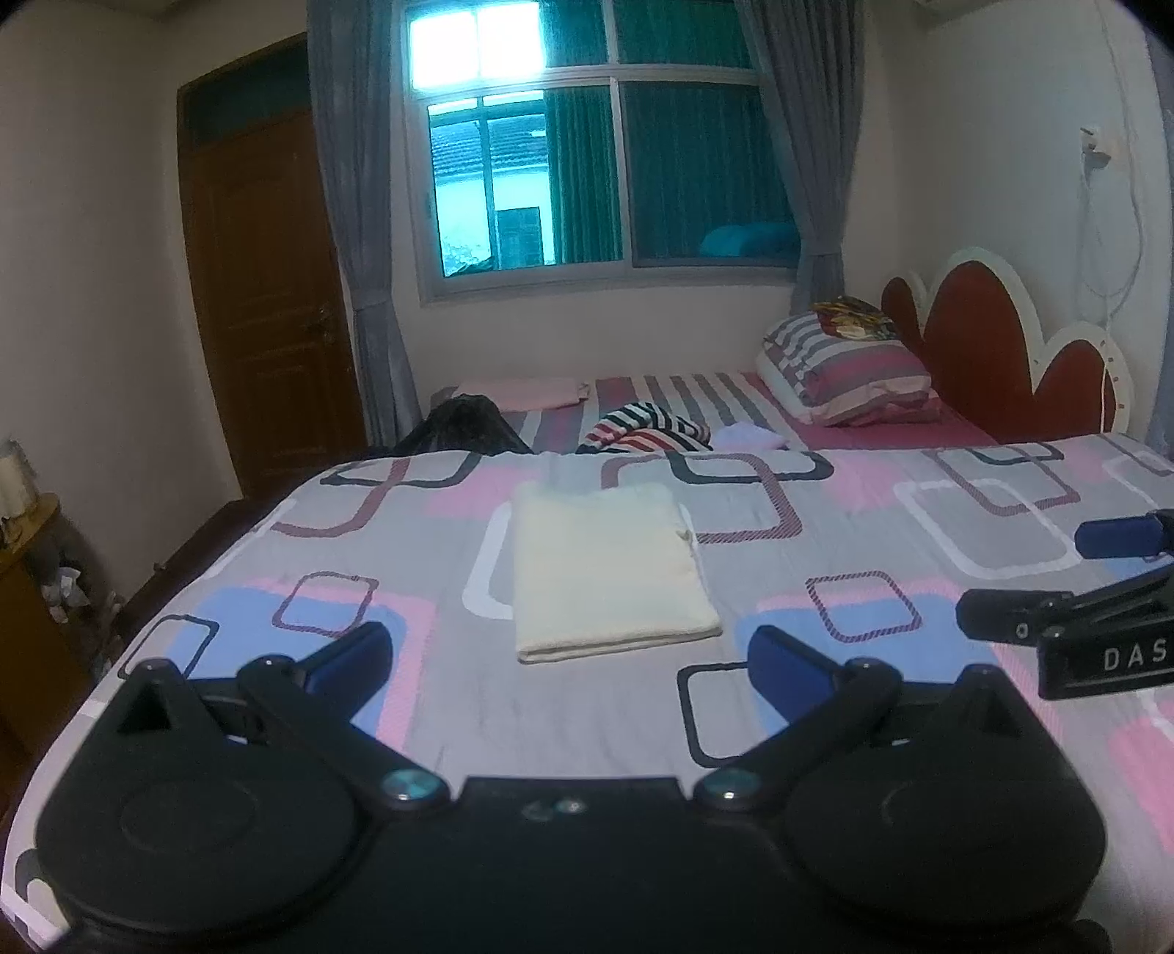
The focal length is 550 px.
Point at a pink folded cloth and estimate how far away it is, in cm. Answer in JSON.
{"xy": [521, 391], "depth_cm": 212.1}
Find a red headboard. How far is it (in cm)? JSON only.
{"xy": [982, 351], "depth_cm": 141.3}
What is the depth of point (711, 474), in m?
0.781
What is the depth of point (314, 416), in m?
2.367
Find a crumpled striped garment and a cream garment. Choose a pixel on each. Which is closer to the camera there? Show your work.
Crumpled striped garment: pixel (646, 430), depth ≈ 129.2 cm
Cream garment: pixel (608, 568), depth ≈ 55.4 cm
Depths: 55.4 < 129.2
Closer to the camera: cream garment
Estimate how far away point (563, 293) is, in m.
2.163
